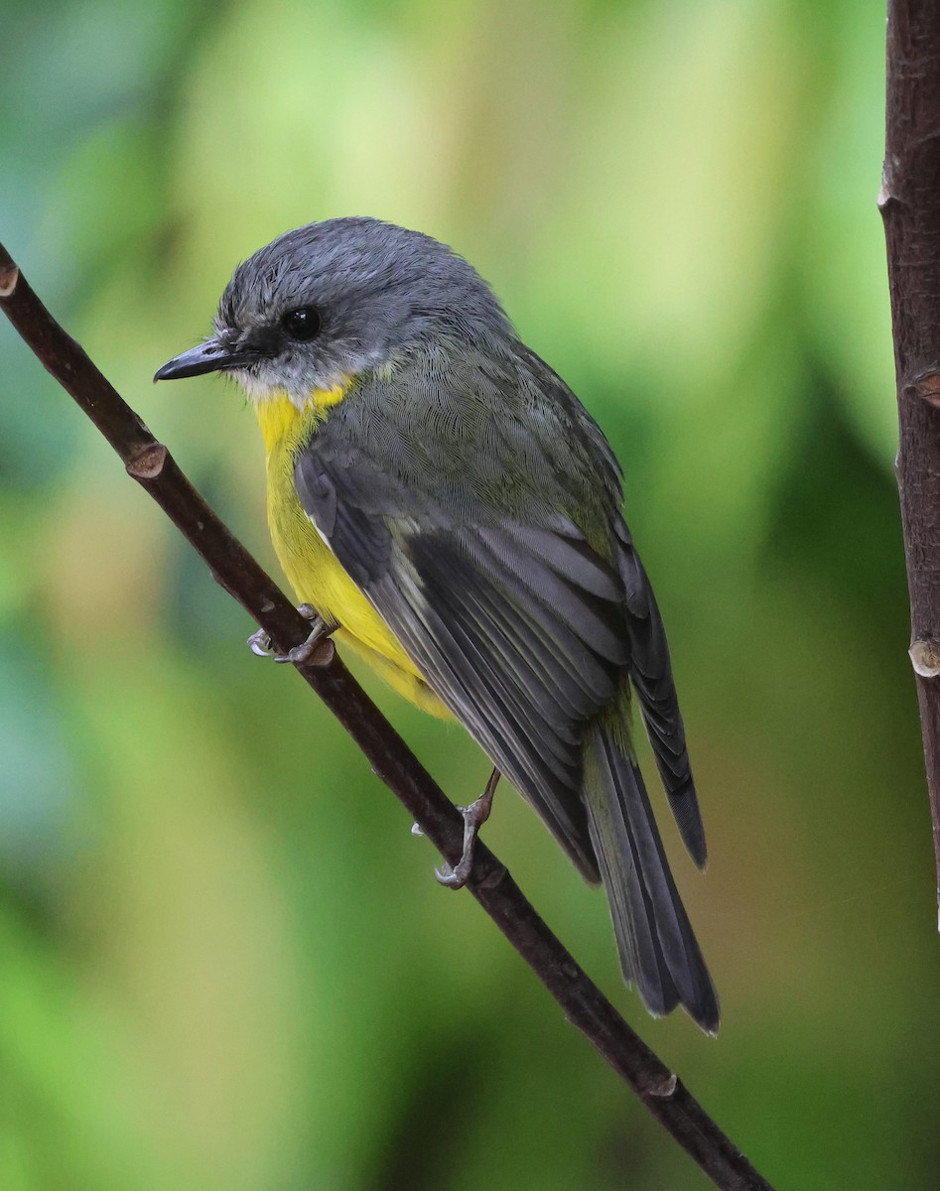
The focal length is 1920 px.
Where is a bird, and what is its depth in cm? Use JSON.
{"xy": [470, 550], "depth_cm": 26.8}
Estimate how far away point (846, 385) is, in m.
0.303
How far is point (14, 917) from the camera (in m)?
0.311
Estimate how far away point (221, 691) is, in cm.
32.0
